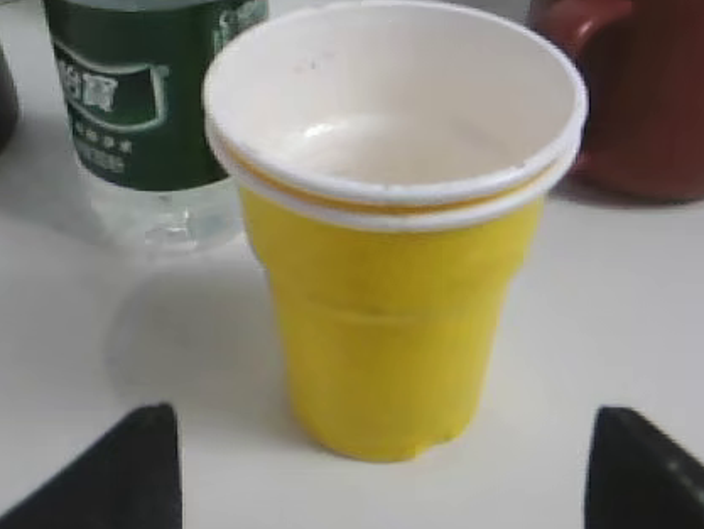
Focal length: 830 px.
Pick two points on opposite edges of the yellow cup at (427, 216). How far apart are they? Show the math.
Physical span ≈ 9.0 cm
Endpoints: (362, 2), (482, 394)
Apparent span = √((482 - 362)² + (394 - 2)²) = 410 px
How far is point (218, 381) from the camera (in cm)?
20.2
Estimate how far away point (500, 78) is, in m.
0.173
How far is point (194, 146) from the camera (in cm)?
21.8
